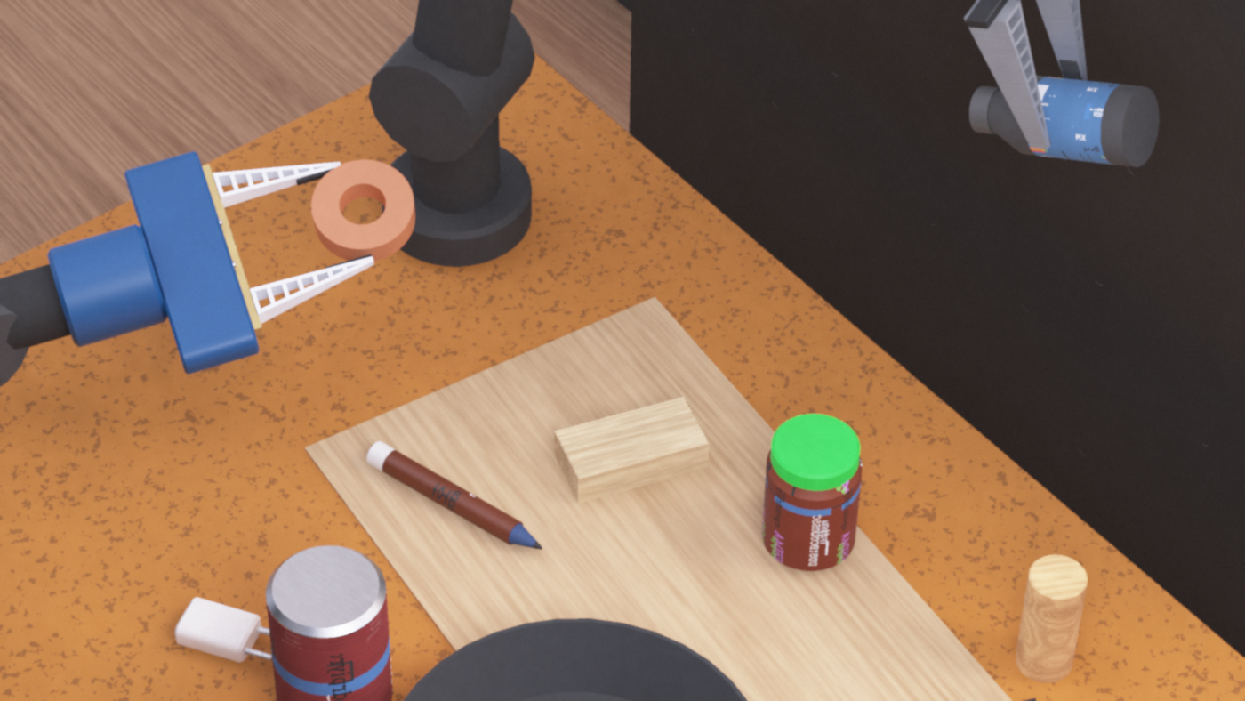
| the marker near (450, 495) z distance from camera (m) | 2.16 |
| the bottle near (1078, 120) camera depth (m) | 2.00 |
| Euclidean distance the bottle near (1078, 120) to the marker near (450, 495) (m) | 0.49 |
